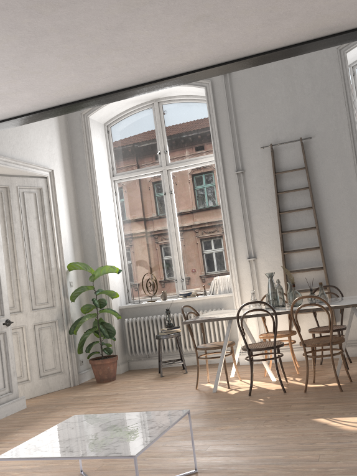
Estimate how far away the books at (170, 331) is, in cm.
736.2
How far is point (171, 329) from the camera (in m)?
7.351
